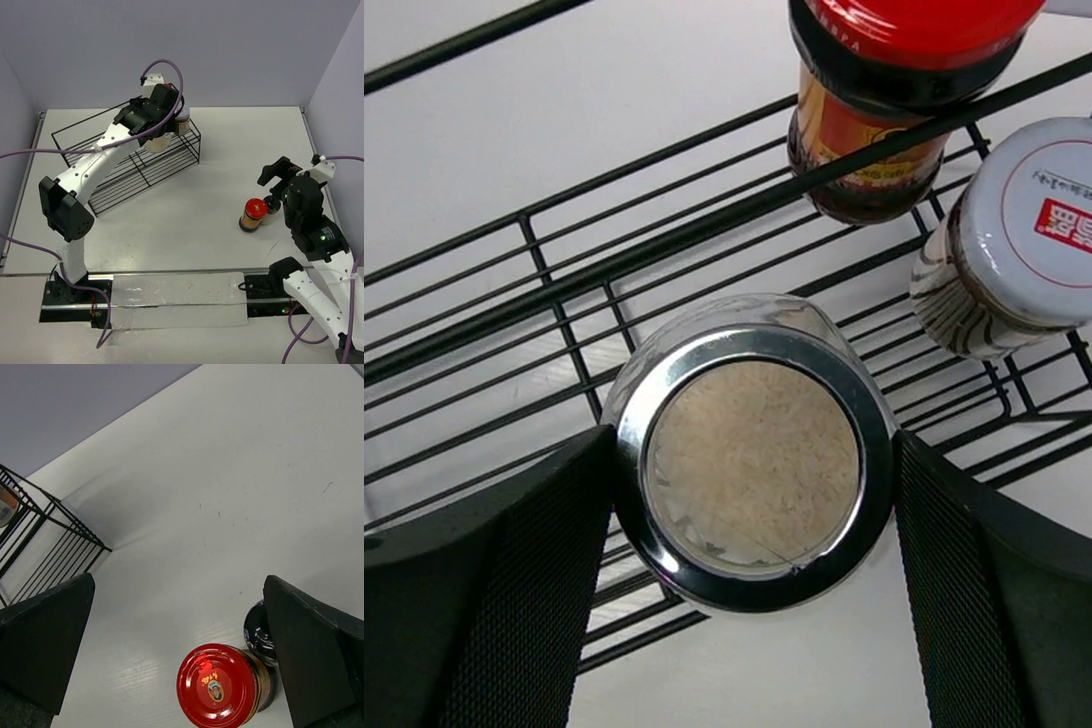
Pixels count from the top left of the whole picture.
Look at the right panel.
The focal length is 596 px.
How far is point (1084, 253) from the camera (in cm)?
16.8
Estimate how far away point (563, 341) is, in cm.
40.1
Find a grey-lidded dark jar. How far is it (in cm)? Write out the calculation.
Position in the image: (1061, 227)
Edge pixels: (1004, 141), (1075, 328)
Size in the image = sqrt((1075 - 1004)**2 + (328 - 141)**2) = 200 px
Physical size ~ 5.9 cm
Distance from the camera = focal length * physical size / size in the image = 596 * 5.9 / 200 = 17.6 cm
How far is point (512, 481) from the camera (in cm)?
10.4
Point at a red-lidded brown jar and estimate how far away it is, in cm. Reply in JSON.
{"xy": [902, 91], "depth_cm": 15.2}
